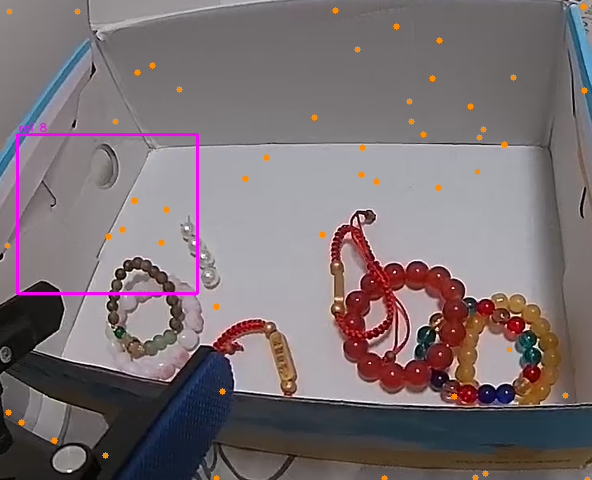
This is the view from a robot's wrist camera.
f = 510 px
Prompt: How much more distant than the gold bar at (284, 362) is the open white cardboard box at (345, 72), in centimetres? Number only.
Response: 4.6

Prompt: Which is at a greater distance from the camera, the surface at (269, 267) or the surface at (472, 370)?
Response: surface at (269, 267)

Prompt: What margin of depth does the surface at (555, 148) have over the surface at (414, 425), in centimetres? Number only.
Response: 14.2

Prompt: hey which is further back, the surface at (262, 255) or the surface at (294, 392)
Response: surface at (262, 255)

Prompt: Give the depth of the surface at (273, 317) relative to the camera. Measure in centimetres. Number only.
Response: 30.5

